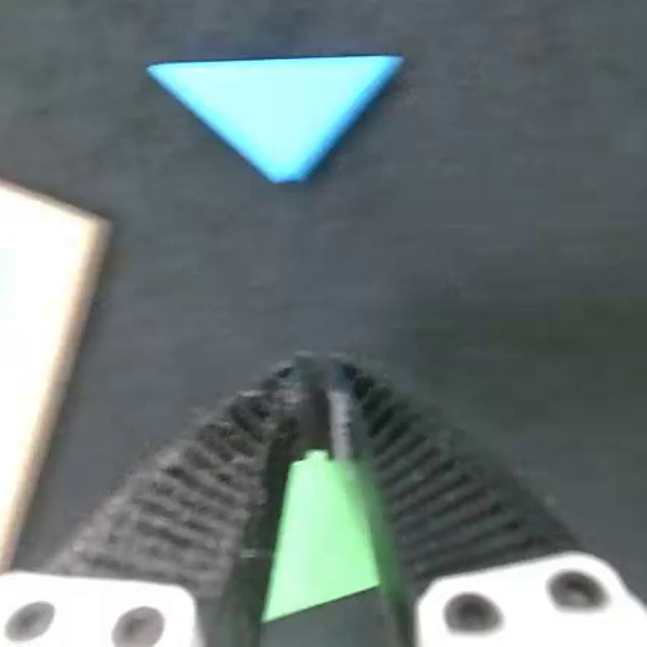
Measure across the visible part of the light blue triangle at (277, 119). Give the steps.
Actual size ≈ 2.4 cm
Opposite edges: (275, 59), (280, 182)
Size in pixels = √((280 − 275)² + (182 − 59)²) = 123 px
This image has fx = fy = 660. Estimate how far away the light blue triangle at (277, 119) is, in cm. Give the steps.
Depth = focal length × actual size ÷ size in pixels = 660 × 2.4 ÷ 123 = 12.9 cm
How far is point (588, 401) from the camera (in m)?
0.158
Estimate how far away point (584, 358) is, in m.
0.156
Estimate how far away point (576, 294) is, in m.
0.154
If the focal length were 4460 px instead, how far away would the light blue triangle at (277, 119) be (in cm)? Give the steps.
Depth = focal length × actual size ÷ size in pixels = 4460 × 2.4 ÷ 123 = 87.0 cm
